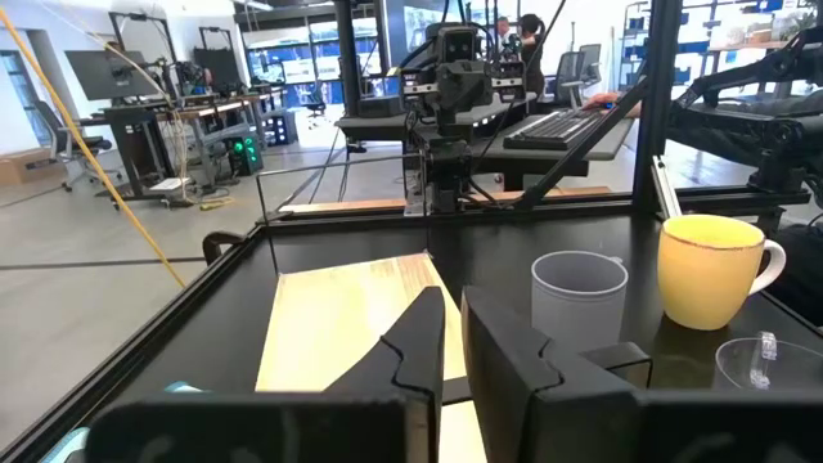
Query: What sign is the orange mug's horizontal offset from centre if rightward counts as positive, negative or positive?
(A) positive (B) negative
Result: A
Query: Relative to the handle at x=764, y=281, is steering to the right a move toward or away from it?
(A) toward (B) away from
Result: A
